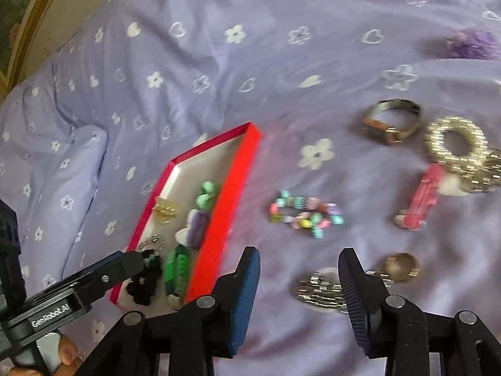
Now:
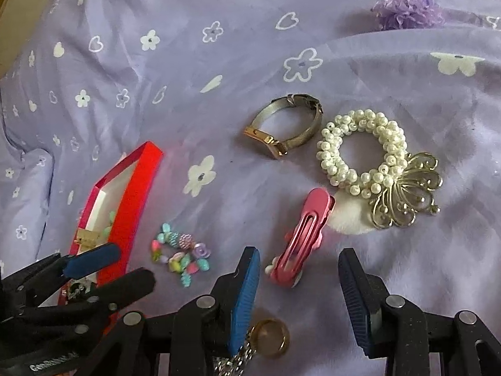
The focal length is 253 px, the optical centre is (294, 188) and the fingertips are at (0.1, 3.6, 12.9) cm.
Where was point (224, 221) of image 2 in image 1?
[352, 187]
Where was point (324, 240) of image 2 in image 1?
[436, 200]
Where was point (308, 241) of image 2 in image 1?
[428, 199]
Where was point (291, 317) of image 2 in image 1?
[418, 251]
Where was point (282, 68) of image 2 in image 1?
[382, 77]
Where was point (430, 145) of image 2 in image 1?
[498, 144]
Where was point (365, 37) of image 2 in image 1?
[446, 62]
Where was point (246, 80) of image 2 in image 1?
[349, 82]
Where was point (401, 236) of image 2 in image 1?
[485, 197]
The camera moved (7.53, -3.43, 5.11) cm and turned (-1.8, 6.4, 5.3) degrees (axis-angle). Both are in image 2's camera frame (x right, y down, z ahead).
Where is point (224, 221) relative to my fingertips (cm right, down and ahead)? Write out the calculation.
Same point in image 1: (352, 187)
Lens distortion: small
Without the rotation = (352, 187) rotated by (1.8, -6.4, -5.3) degrees = (322, 175)
Parallax in x = 322 − 224 = 98 px
Pixels from centre = 322 − 294 = 28 px
Depth = (focal length × move right − pixels from centre × move ahead) ÷ parallax = (253 × 7.53 − 28 × 5.11) ÷ 98 = (1905.09 − 143.08) ÷ 98 = 1762.01 ÷ 98 = 18.0 cm
Right of the camera ≈ -5.2 cm
Down from the camera ≈ 2.4 cm
Offset = (right, down, depth) − fingertips = (-5.2, 2.4, 18.0) − (0.1, 3.6, 12.9) = (-5.3, -1.2, 5.1) cm
Between the fingers? no
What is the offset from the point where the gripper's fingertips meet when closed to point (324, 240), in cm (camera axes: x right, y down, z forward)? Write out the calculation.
Same point in image 1: (436, 200)
Lens distortion: too large to triangulate
Estimated depth ≈ 13.6 cm
Right of the camera = (x − centre x) × depth ÷ focal length = (324 − 294) × 13.6 ÷ 253 = 1.6 cm
Down from the camera = (y − centre y) × depth ÷ focal length = (240 − 188) × 13.6 ÷ 253 = 2.8 cm
Offset = (right, down, depth) − fingertips = (1.6, 2.8, 13.6) − (0.1, 3.6, 12.9) = (1.5, -0.8, 0.7) cm
Between the fingers? maybe
